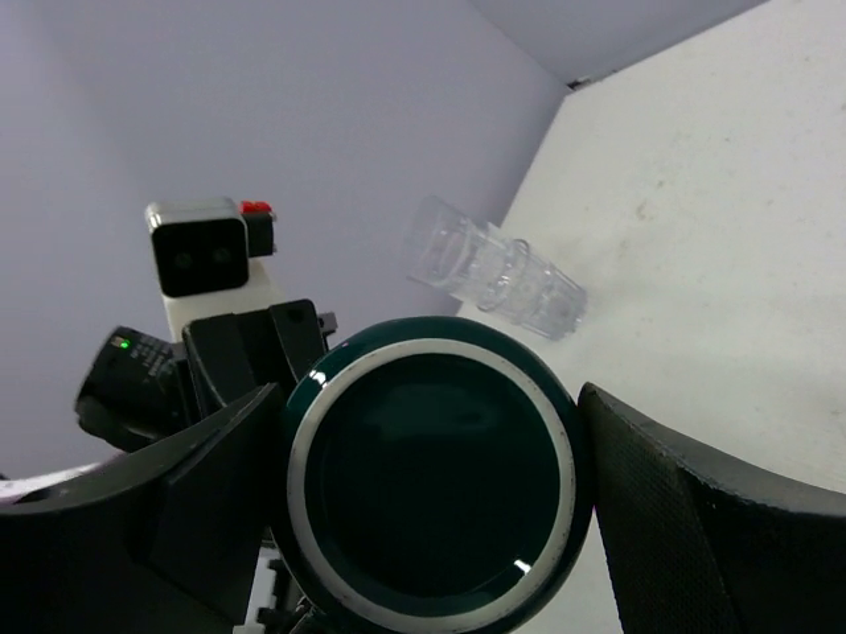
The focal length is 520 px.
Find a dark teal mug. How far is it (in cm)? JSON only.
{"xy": [432, 514], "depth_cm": 11.8}
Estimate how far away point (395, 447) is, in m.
0.119
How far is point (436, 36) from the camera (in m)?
0.776
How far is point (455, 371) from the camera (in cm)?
11.9
